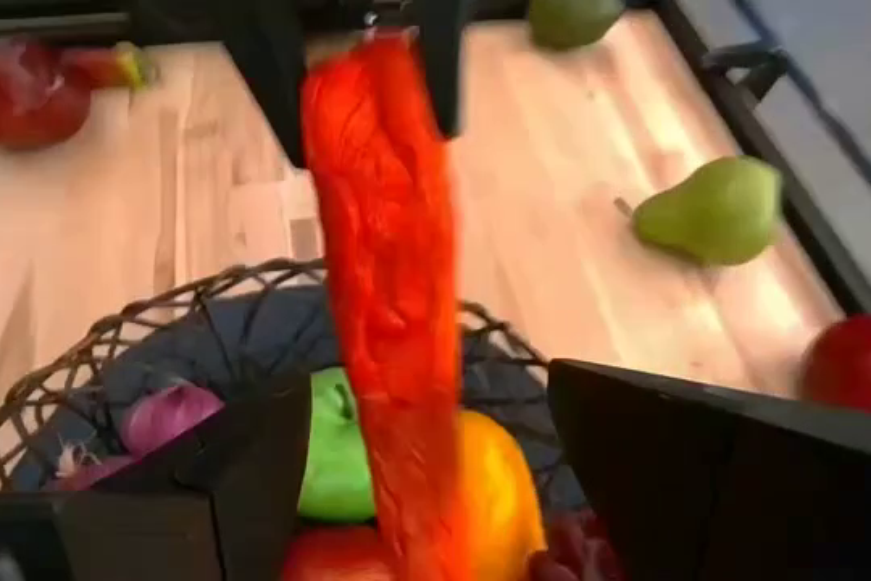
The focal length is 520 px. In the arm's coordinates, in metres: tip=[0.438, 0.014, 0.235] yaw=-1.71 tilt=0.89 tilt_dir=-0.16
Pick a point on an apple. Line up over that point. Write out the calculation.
Apple: pixel (336, 497)
Where the gripper would land: (429, 394)
Offset right in the image ≈ -0.029 m
Offset up in the image ≈ 0.001 m
Image right, in the arm's axes = (cos(yaw), sin(yaw)) = (cos(-1.71), sin(-1.71)) = (-0.139, -0.990)
Image up, in the arm's axes = (-sin(yaw), cos(yaw)) = (0.990, -0.139)
Move = offset right × image right + offset up × image up = -0.029 × (-0.139, -0.990) + 0.001 × (0.990, -0.139) = (0.005, 0.029) m
Goal = tip + move = (0.438, 0.014) + (0.005, 0.029) = (0.443, 0.043) m
Length of the move = √(0.005² + 0.029²) = 0.029 m
Lined up already (within 0.02 m)? 0.029 ≥ 0.02, so no
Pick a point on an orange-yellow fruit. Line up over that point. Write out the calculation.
Orange-yellow fruit: pixel (508, 538)
Where the gripper would land: (429, 394)
Offset right in the image ≈ 0.050 m
Offset up in the image ≈ -0.017 m
Image right, in the arm's axes = (cos(yaw), sin(yaw)) = (cos(-1.71), sin(-1.71)) = (-0.139, -0.990)
Image up, in the arm's axes = (-sin(yaw), cos(yaw)) = (0.990, -0.139)
Move = offset right × image right + offset up × image up = 0.050 × (-0.139, -0.990) + (-0.017) × (0.990, -0.139) = (-0.024, -0.047) m
Goal = tip + move = (0.438, 0.014) + (-0.024, -0.047) = (0.414, -0.033) m
Length of the move = √((-0.024)² + (-0.047)²) = 0.053 m
Lined up already (within 0.02 m)? 0.053 ≥ 0.02, so no
